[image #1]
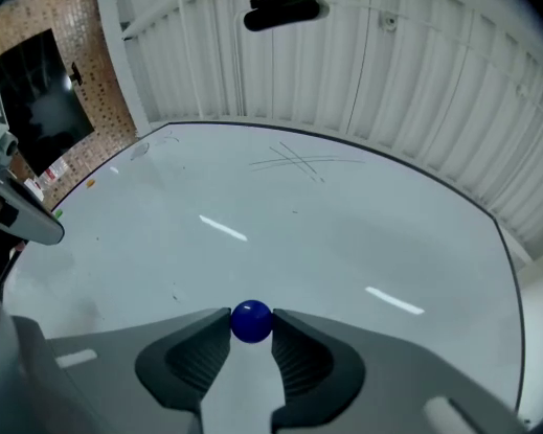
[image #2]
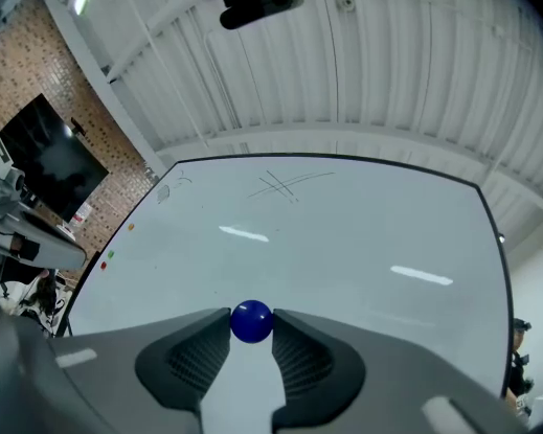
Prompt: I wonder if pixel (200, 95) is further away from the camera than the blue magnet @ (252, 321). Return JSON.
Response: {"value": true}

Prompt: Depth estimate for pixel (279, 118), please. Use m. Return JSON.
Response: {"value_m": 1.714}

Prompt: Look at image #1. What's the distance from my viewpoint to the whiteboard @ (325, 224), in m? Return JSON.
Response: {"value_m": 0.201}

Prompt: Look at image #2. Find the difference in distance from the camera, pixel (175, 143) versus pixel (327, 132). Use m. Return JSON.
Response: {"value_m": 0.908}

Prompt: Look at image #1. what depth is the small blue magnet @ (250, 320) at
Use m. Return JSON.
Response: {"value_m": 0.096}

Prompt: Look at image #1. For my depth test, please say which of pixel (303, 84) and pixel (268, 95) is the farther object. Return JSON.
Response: {"value": "pixel (268, 95)"}

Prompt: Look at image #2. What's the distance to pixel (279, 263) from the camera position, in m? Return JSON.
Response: {"value_m": 0.276}

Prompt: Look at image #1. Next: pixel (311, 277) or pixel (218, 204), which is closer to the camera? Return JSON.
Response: {"value": "pixel (311, 277)"}

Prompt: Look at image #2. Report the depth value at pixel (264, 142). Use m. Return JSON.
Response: {"value_m": 1.831}

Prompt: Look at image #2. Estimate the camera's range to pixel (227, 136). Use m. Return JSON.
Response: {"value_m": 1.902}

